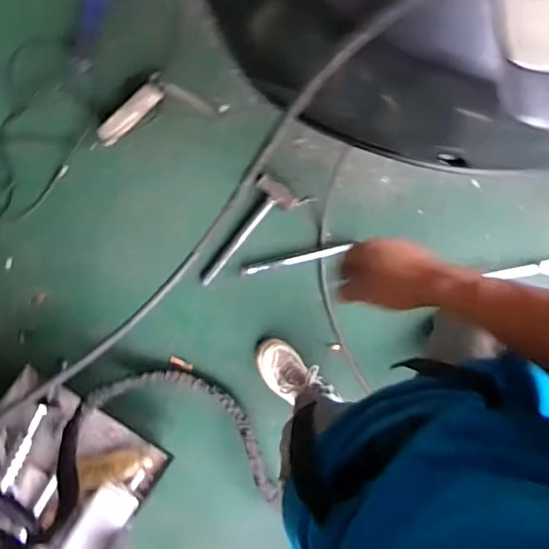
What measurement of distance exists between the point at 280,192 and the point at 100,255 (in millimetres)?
494

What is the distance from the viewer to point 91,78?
4.685 feet

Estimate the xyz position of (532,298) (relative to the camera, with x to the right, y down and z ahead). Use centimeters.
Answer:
(20.6, 1.9, 44.3)

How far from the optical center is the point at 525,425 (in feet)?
1.36

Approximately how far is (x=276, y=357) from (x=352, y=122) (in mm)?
591

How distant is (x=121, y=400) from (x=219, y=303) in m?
0.34

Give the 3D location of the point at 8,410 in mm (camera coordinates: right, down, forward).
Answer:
(-634, 324, 1290)

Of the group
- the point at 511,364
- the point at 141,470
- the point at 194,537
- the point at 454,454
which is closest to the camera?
the point at 454,454

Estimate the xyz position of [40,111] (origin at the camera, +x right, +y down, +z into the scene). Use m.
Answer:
(-0.593, -0.411, 1.393)

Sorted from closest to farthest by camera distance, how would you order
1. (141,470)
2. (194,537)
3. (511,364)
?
(511,364), (141,470), (194,537)

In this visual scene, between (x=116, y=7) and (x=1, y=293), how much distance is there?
794 millimetres

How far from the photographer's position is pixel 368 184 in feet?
4.76

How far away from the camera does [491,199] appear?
1.48m

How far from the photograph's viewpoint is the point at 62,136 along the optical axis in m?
1.44

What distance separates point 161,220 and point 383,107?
0.61 metres

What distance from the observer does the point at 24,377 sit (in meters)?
1.29

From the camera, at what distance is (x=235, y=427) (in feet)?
4.60

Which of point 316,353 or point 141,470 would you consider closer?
point 141,470

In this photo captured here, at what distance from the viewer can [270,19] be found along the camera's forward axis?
94.8 cm

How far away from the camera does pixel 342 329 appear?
1454 millimetres

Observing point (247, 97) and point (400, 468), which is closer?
point (400, 468)

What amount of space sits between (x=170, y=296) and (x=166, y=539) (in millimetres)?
637

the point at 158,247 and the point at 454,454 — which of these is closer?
the point at 454,454
